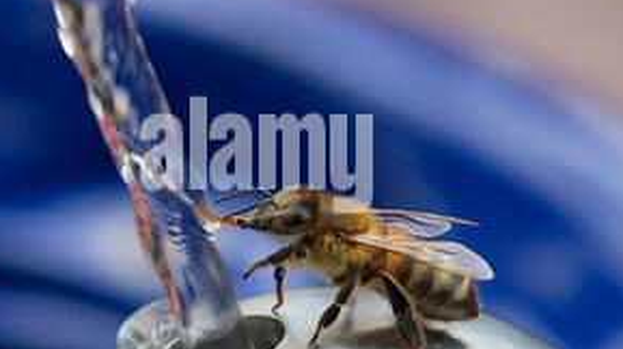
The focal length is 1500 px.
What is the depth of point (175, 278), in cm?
7.0
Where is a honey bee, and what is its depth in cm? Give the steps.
Position in the image: (367, 257)
Opposite edges: (203, 207), (479, 302)
Apparent size = sqrt((479 - 203)^2 + (302 - 207)^2) = 292 px
Physical size: about 1.4 cm
Distance = focal length * physical size / apparent size = 1500 * 1.4 / 292 = 7.2 cm
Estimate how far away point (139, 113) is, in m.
0.066
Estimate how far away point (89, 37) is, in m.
0.063
